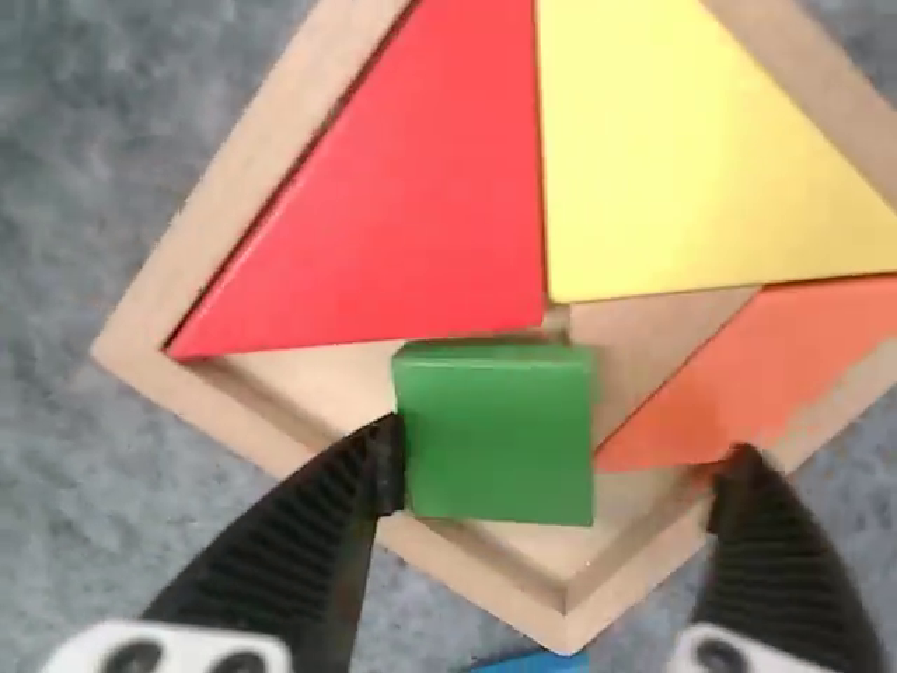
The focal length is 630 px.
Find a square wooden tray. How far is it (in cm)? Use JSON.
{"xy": [212, 232], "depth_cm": 12.3}
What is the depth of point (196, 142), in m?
0.127
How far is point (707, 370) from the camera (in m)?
0.129
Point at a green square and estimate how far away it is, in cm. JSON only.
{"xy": [494, 433], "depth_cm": 13.0}
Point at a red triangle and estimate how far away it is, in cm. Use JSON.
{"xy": [408, 211], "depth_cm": 11.9}
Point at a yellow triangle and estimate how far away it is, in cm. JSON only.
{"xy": [687, 156], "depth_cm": 11.3}
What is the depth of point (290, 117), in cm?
11.6
